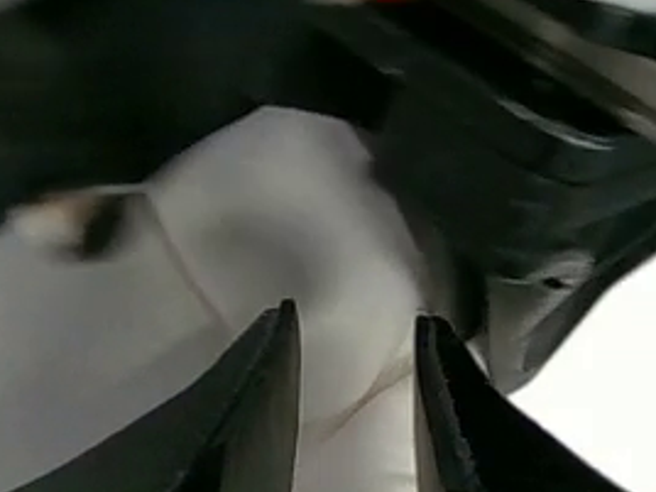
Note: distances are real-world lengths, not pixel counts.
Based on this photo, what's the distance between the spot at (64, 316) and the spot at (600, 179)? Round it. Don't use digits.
Eleven centimetres.
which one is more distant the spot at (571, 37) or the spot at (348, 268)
The spot at (348, 268).
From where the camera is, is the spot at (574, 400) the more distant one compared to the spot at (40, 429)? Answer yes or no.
Yes.
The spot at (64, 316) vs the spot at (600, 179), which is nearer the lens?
The spot at (600, 179).
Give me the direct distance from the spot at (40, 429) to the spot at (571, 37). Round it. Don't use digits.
Eleven centimetres.
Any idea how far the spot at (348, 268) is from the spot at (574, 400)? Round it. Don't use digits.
Eight centimetres.
